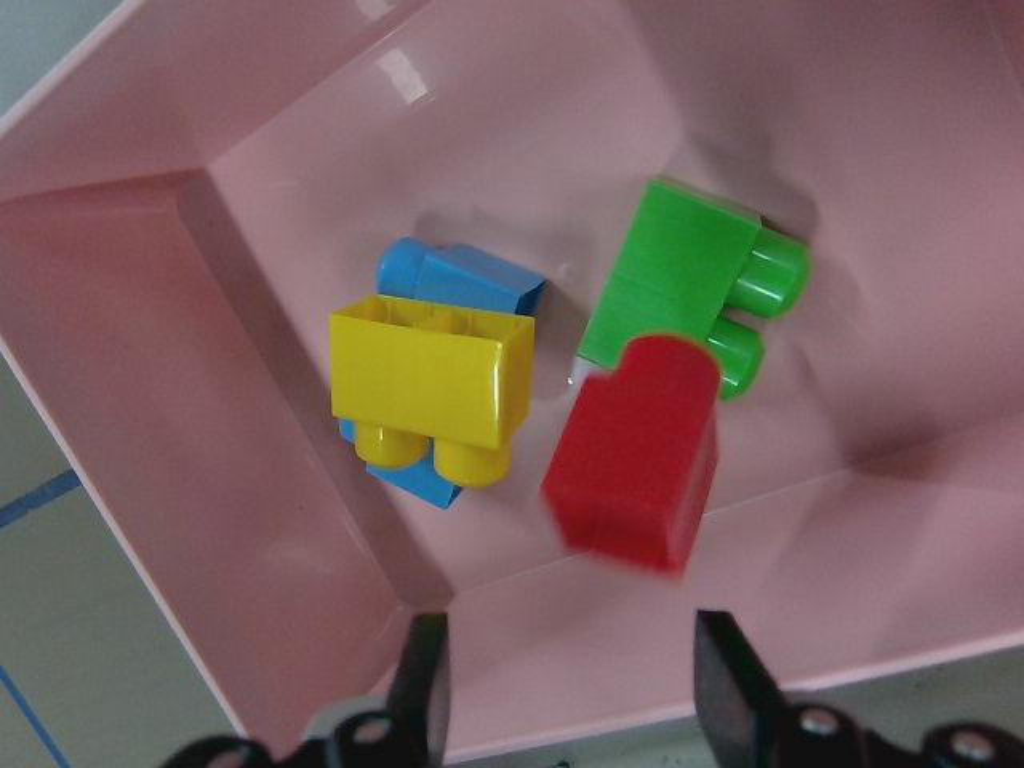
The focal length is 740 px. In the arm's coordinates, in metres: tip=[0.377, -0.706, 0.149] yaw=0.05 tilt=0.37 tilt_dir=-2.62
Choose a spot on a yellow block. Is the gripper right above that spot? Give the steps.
Yellow block: pixel (421, 368)
Going straight down, the gripper lands at: (617, 554)
Offset right in the image ~ -0.071 m
Offset up in the image ~ 0.042 m
Image right, in the arm's axes = (cos(yaw), sin(yaw)) = (cos(0.05), sin(0.05)) = (0.999, 0.050)
Image up, in the arm's axes = (-sin(yaw), cos(yaw)) = (-0.050, 0.999)
Move = offset right * image right + offset up * image up = -0.071 * (0.999, 0.050) + 0.042 * (-0.050, 0.999) = (-0.073, 0.038) m
Goal = tip + move = (0.377, -0.706) + (-0.073, 0.038) = (0.304, -0.668) m
Length of the move = sqrt((-0.073)**2 + 0.038**2) = 0.082 m
Lined up (within 0.02 m)? 0.082 >= 0.02, so no
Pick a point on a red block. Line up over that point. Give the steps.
Red block: pixel (628, 480)
Going straight down, the gripper lands at: (617, 554)
Offset right in the image ~ 0.003 m
Offset up in the image ~ 0.023 m
Image right, in the arm's axes = (cos(yaw), sin(yaw)) = (cos(0.05), sin(0.05)) = (0.999, 0.050)
Image up, in the arm's axes = (-sin(yaw), cos(yaw)) = (-0.050, 0.999)
Move = offset right * image right + offset up * image up = 0.003 * (0.999, 0.050) + 0.023 * (-0.050, 0.999) = (0.002, 0.023) m
Goal = tip + move = (0.377, -0.706) + (0.002, 0.023) = (0.379, -0.683) m
Length of the move = sqrt(0.002**2 + 0.023**2) = 0.023 m
Lined up already (within 0.02 m)? 0.023 >= 0.02, so no
